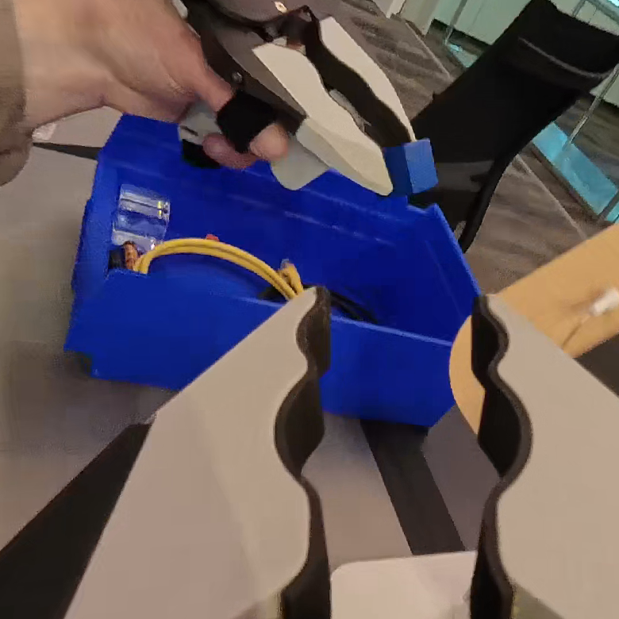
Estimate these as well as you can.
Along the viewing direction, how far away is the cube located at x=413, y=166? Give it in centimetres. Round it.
I'd say 34 cm.
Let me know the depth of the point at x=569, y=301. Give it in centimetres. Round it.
Roughly 31 cm.
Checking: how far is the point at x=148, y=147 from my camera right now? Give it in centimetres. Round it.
Its depth is about 55 cm.
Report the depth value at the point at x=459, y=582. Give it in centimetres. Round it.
It's about 41 cm away.
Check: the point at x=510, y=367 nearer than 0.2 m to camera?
yes
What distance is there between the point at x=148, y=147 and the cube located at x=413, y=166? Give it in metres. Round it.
About 0.28 m, straight-line.
